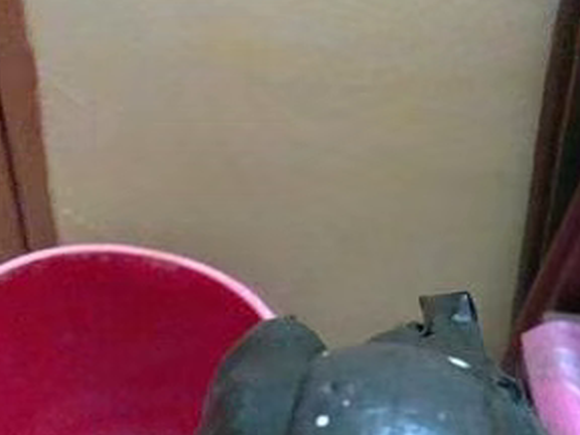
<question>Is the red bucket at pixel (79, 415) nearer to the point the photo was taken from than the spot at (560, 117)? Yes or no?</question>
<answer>No</answer>
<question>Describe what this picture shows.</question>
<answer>A red container with a pink rim and a dark, bulky object with light specks are in front of a plain beige wall, with brown edges at the sides and something pink at the right.</answer>
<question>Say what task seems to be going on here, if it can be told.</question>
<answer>unclear, perhaps handling household items</answer>
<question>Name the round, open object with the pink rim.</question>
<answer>a red bucket or tub</answer>
